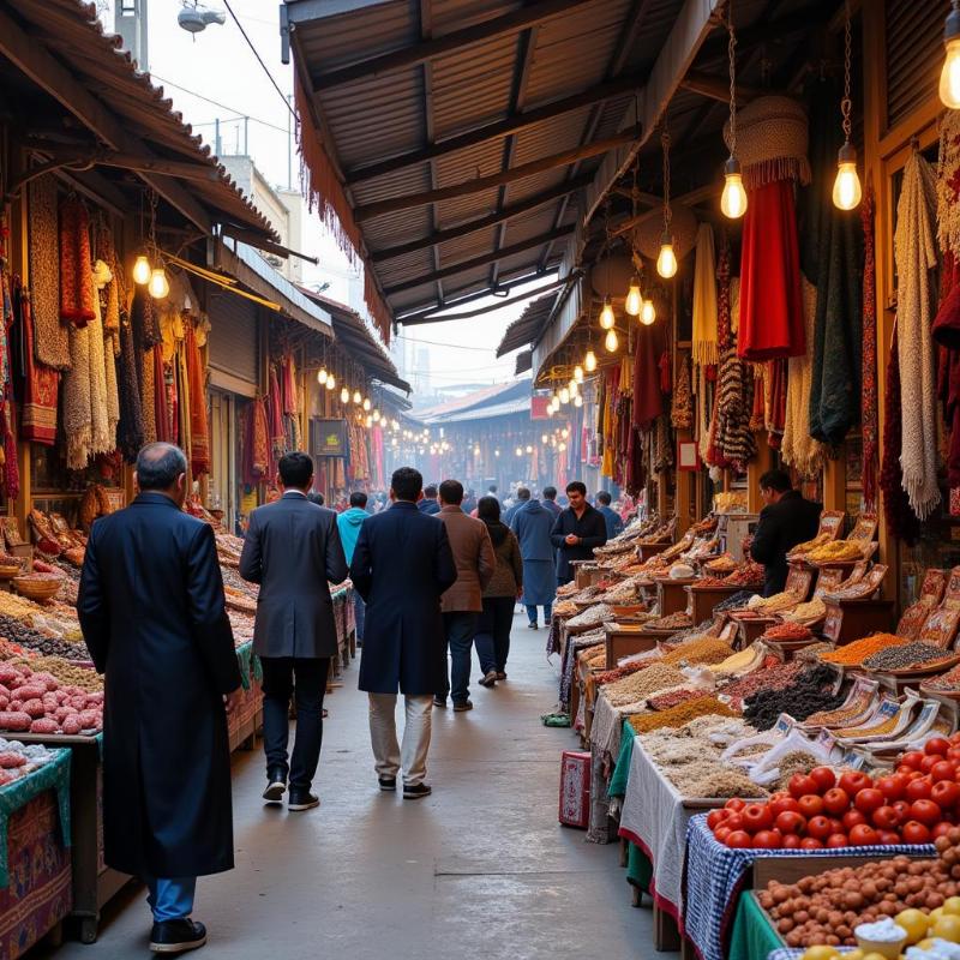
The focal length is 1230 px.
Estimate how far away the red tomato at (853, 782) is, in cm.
365.4
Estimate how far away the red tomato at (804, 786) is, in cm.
367.5
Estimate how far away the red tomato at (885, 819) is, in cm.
344.1
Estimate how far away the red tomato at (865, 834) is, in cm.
339.3
